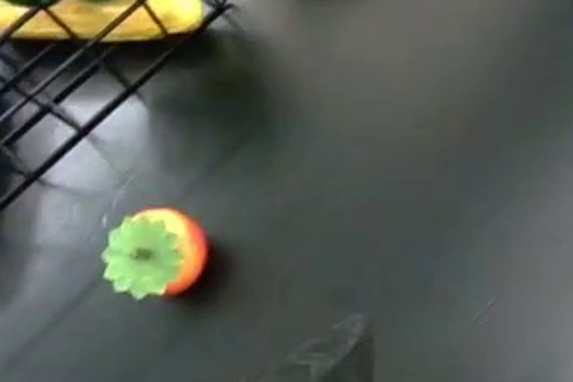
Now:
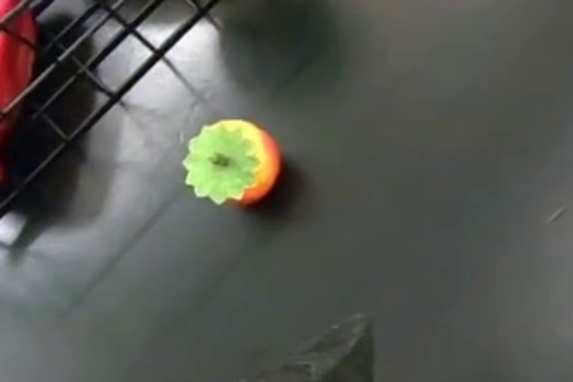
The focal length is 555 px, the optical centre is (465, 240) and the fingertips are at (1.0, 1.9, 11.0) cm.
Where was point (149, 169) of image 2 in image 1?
[67, 253]
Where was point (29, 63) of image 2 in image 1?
out of view
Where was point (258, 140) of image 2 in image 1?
[183, 232]
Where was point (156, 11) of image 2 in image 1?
[82, 86]
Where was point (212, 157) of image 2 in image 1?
[132, 252]
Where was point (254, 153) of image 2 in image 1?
[178, 247]
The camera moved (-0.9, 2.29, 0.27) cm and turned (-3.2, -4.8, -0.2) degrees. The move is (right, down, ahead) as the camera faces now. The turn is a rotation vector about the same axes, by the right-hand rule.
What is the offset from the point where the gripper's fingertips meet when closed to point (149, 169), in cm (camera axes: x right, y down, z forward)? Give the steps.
In image 1: (67, 253)
Lens distortion: small
Without the rotation = (67, 253) rotated by (3.2, 4.8, 0.2) degrees = (133, 221)
Shift in y = 221 - 169 = 52 px
Pixels from centre = 221 - 240 = -19 px
Depth = (focal length * move down - pixels from centre * move ahead) / shift = (555 * 2.29 - (-19) * 0.27) / 52 = (1270.95 - (-5.13)) / 52 = 1276.08 / 52 = 24.5 cm
Right of the camera ≈ -14.1 cm
Down from the camera ≈ -3.2 cm
Offset = (right, down, depth) - fingertips = (-14.1, -3.2, 24.5) - (1.0, 1.9, 11.0) = (-15.1, -5.1, 13.5) cm
Would the fingertips close on that exact spot? no
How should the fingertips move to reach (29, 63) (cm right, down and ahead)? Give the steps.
In image 1: out of view, so can't triangulate
Depth by eye ≈ 24.7 cm
Right of the camera ≈ -19.7 cm
Down from the camera ≈ -8.0 cm
Offset = (right, down, depth) - fingertips = (-19.7, -8.0, 24.7) - (1.0, 1.9, 11.0) = (-20.7, -9.9, 13.7) cm
Would the fingertips close on that exact spot? no
